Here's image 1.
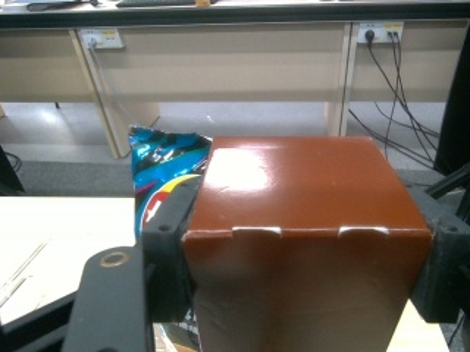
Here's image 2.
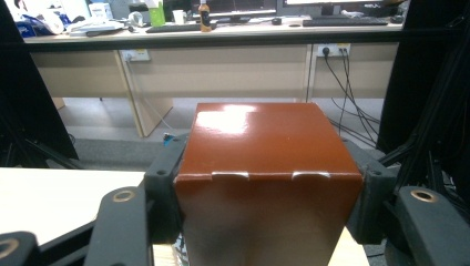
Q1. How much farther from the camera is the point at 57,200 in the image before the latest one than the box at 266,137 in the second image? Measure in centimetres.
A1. 40.6 cm

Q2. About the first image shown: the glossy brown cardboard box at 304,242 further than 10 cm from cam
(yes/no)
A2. no

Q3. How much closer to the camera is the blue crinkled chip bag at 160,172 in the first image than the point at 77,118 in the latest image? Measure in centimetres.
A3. 196.7 cm

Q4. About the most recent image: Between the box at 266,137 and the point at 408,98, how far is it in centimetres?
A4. 123.6 cm

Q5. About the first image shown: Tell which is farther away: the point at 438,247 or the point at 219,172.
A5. the point at 219,172

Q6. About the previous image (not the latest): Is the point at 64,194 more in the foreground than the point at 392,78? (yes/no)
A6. no

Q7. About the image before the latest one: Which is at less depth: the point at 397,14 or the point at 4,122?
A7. the point at 397,14

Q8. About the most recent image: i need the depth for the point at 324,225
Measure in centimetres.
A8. 8.0 cm

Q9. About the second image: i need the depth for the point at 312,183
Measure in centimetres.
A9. 7.0 cm

